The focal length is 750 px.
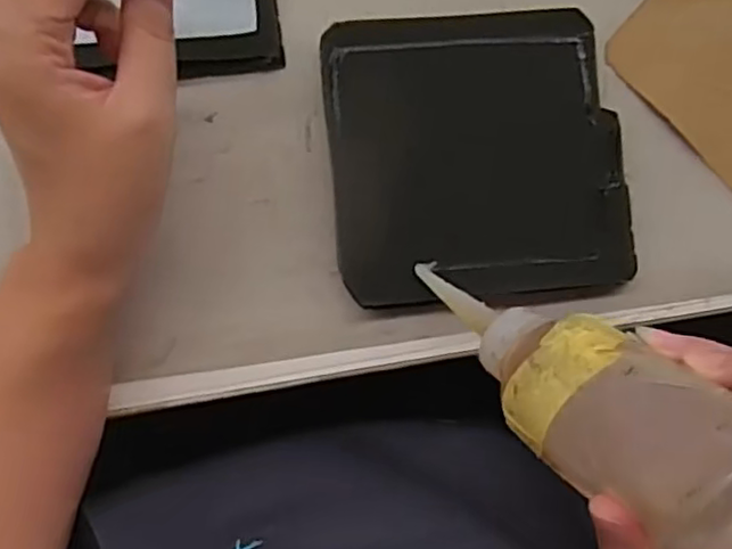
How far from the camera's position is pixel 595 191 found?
1.129ft

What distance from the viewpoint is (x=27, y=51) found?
10.37 inches

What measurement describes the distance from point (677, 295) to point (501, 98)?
0.13m

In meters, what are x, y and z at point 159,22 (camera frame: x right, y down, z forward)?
(-0.074, -0.092, 0.285)

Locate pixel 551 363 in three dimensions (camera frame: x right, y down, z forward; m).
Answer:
(0.066, 0.032, 0.257)

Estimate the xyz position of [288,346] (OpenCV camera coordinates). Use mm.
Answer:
(-35, 34, 358)

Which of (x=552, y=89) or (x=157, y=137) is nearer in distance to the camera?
(x=157, y=137)

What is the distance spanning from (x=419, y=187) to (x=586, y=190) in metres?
0.08

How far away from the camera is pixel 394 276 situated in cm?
34.9

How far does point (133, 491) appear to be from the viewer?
13.55 inches

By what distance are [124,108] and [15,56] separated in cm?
3.6

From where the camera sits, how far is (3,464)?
30.9 centimetres

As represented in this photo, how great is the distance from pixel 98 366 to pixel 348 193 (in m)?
0.13

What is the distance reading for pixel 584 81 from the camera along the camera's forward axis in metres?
0.34

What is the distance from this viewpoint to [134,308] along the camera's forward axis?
0.35m

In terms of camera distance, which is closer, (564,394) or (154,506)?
(564,394)

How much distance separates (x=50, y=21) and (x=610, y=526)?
24.7cm

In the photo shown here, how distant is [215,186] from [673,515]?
24.4 cm

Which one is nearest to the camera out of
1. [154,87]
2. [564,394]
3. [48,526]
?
[564,394]

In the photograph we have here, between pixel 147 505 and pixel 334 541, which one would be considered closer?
pixel 334 541

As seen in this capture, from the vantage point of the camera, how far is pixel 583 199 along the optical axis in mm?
345

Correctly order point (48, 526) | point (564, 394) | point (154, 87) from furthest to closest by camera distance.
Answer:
1. point (48, 526)
2. point (154, 87)
3. point (564, 394)

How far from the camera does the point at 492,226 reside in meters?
0.35
